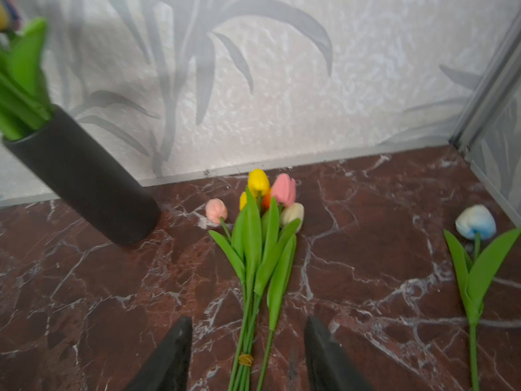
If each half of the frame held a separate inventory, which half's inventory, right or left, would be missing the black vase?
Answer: Right.
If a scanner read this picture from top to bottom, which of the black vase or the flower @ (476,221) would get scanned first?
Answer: The black vase.
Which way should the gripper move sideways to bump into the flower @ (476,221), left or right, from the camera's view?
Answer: Right.
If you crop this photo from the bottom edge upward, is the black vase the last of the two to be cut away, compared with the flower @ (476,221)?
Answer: Yes.
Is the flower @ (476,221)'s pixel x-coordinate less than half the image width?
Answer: No.
